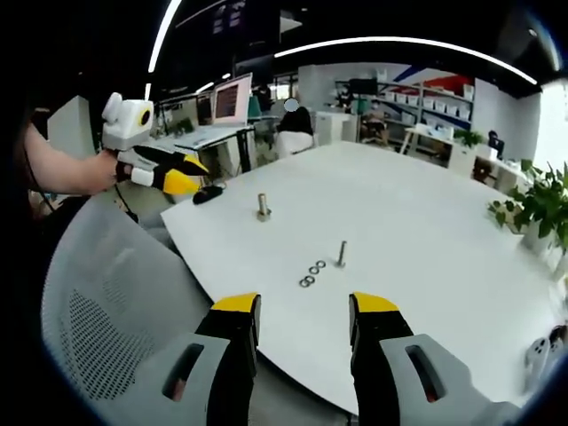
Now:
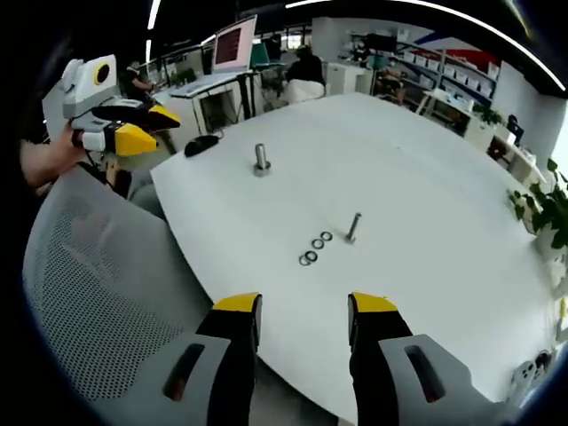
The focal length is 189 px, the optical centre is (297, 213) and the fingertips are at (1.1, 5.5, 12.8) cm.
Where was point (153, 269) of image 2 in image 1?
[169, 294]
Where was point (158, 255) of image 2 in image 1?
[175, 284]
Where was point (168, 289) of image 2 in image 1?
[185, 311]
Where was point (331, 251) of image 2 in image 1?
[326, 275]
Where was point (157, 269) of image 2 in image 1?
[174, 295]
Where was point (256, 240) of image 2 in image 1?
[262, 270]
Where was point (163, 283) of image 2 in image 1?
[181, 306]
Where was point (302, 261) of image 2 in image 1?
[302, 284]
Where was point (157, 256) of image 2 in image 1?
[174, 284]
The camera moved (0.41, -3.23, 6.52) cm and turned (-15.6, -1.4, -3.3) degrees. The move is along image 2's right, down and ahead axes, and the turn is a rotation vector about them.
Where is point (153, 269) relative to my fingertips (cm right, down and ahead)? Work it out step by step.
Same point in image 1: (169, 294)
Lens distortion: too large to triangulate
Depth: about 21.0 cm
Right of the camera: about -21.6 cm
Down from the camera: about 8.4 cm
From the fingertips = (right, down, depth) - fingertips = (-21.6, 8.4, 21.0) - (1.1, 5.5, 12.8) = (-22.7, 2.9, 8.2) cm
Between the fingers? no
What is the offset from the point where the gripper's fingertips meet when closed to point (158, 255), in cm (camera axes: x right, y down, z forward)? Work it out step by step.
Same point in image 1: (175, 284)
Lens distortion: too large to triangulate
Depth: about 23.7 cm
Right of the camera: about -22.5 cm
Down from the camera: about 6.8 cm
From the fingertips = (right, down, depth) - fingertips = (-22.5, 6.8, 23.7) - (1.1, 5.5, 12.8) = (-23.6, 1.3, 10.9) cm
Between the fingers? no
